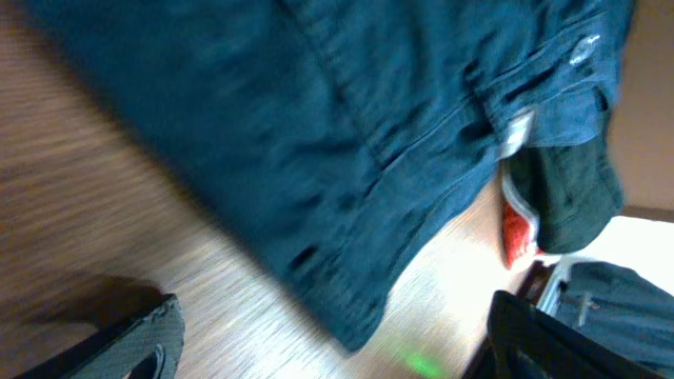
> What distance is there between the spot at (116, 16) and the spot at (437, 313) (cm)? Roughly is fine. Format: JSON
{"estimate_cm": 22}
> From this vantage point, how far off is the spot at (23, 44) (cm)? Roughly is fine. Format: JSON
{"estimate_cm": 7}
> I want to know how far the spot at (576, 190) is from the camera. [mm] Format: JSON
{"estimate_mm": 272}
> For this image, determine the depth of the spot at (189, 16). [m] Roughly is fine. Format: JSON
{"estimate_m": 0.09}
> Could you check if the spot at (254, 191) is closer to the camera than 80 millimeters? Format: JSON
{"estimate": false}
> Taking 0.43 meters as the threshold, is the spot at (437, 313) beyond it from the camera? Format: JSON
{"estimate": false}
